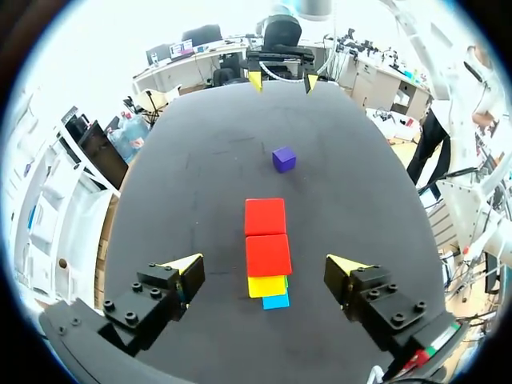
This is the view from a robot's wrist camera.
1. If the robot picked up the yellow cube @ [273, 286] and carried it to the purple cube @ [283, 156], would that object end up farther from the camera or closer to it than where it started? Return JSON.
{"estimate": "farther"}
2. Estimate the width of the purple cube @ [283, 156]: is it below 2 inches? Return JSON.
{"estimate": true}
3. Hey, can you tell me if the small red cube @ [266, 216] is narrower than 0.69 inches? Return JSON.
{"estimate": false}
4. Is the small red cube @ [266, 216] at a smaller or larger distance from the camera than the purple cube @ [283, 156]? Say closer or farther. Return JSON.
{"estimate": "closer"}
